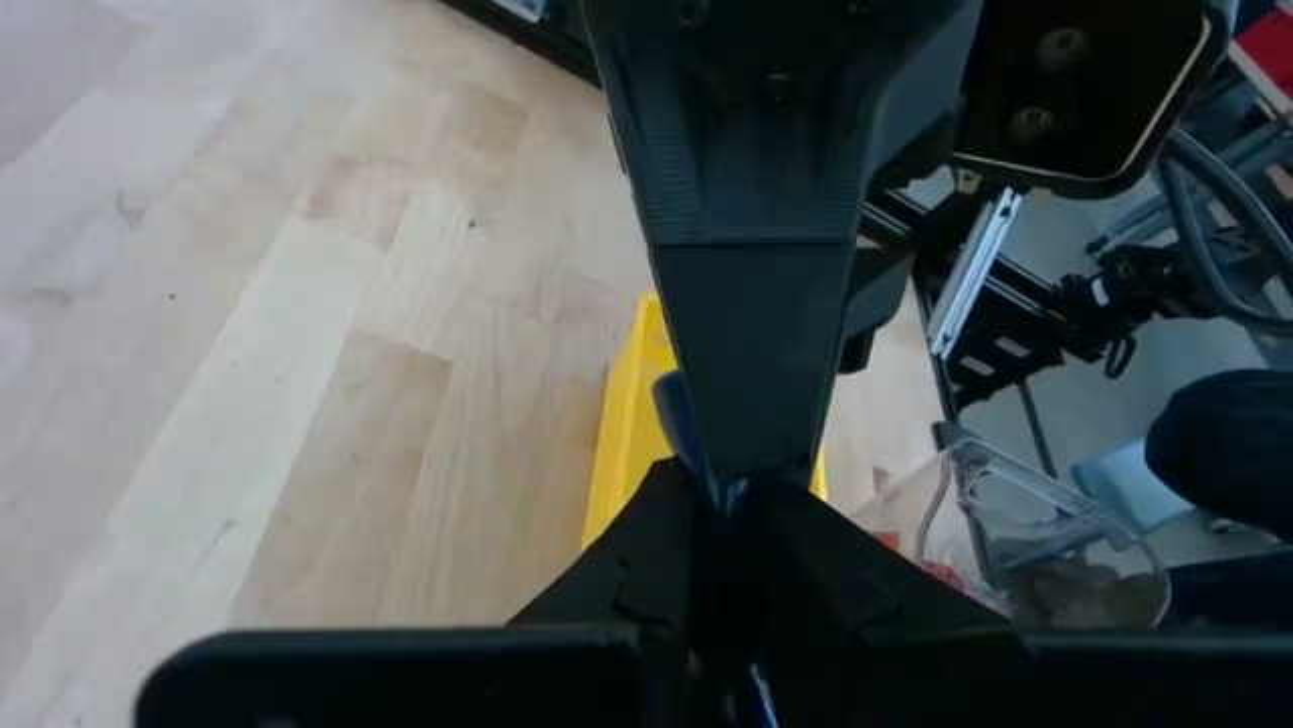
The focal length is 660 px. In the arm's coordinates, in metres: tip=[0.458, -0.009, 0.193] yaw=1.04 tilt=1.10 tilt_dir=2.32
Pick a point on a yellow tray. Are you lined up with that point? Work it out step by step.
Yellow tray: at (613, 484)
Spot straight below the gripper: (712, 485)
Gap right in the picture ≈ 0.047 m (measured parallel to the ground, though from here the point appears left of the landing spot)
Gap up in the picture ≈ 0.078 m
Picture right, in the arm's axes = (cos(yaw), sin(yaw)) = (cos(1.04), sin(1.04)) = (0.506, 0.862)
Picture up, in the arm's axes = (-sin(yaw), cos(yaw)) = (-0.862, 0.506)
Move = gap right × picture right + gap up × picture up = 0.047 × (0.506, 0.862) + 0.078 × (-0.862, 0.506) = (-0.043, 0.080) m
Goal = tip + move = (0.458, -0.009) + (-0.043, 0.080) = (0.415, 0.071) m
Distance to move = √((-0.043)² + 0.080²) = 0.091 m
Lined up (within 0.02 m)? 0.091 ≥ 0.02, so no
